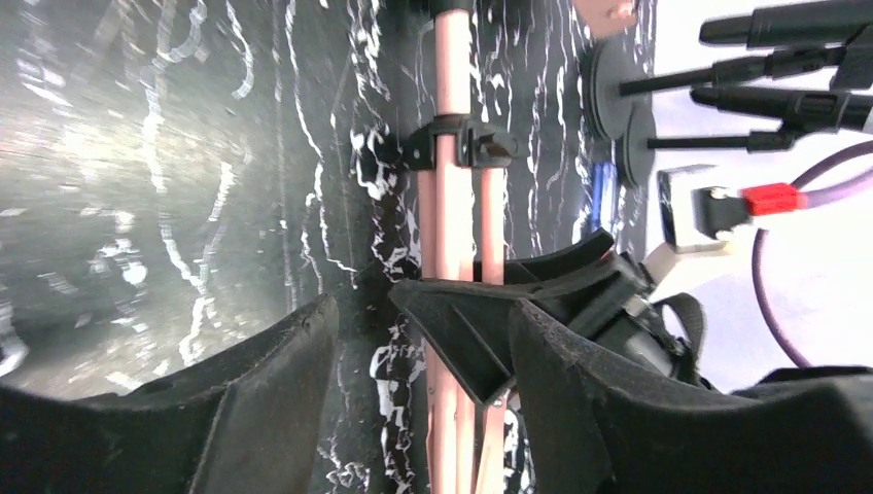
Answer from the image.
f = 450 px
Query: Packing a shelf left to right in the order shown in the photo, does the black clip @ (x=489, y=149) go in after or before the microphone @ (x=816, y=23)?
Result: before
Query: For the black clip and the microphone to be equally far from the camera by moving only the microphone, should the microphone go toward the camera or away from the camera?
Result: toward the camera
Query: If a robot correctly reported which side of the microphone the black clip is on, what did it report, left or right?
Result: left
Query: Reading the photo as a north-up map, which of the microphone or the black clip would you reach first when walking in from its southern edge?
Result: the black clip
Query: Dragging both straight at the camera, does the microphone reach it after the black clip?
Result: yes
Query: For a loop over y counting up from 0 in top-left-origin pixel coordinates, which is reached first, the microphone or the black clip?
Result: the microphone
